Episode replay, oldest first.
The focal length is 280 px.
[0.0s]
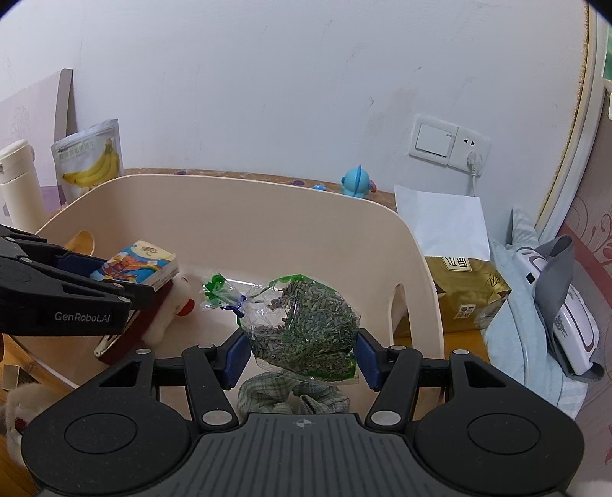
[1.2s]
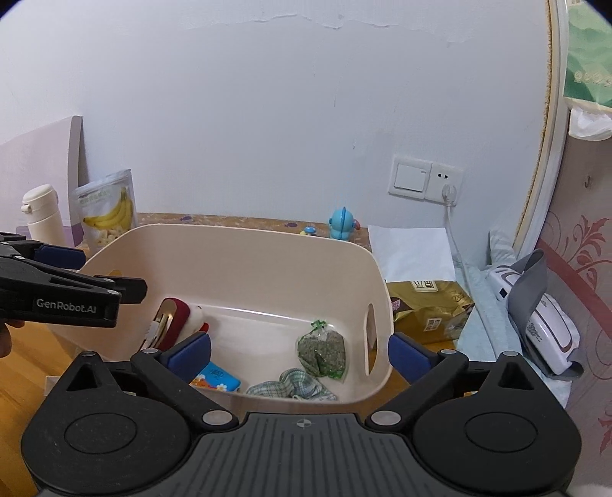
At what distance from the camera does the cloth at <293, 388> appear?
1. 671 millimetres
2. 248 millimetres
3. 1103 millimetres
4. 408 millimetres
2
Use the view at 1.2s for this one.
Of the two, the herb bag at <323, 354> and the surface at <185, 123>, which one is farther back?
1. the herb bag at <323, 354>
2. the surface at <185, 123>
2
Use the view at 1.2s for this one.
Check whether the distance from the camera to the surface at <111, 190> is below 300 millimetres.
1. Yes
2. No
2
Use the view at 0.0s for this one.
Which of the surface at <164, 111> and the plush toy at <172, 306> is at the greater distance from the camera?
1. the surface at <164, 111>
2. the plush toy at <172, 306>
1
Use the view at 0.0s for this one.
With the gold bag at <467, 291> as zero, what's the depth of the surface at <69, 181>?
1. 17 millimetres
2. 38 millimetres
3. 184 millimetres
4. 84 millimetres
4
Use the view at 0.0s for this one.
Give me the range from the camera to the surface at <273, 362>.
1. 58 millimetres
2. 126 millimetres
2
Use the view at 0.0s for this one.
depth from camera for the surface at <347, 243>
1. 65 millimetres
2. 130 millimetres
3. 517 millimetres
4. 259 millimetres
4
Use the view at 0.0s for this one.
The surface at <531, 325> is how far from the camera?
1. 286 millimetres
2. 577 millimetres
1
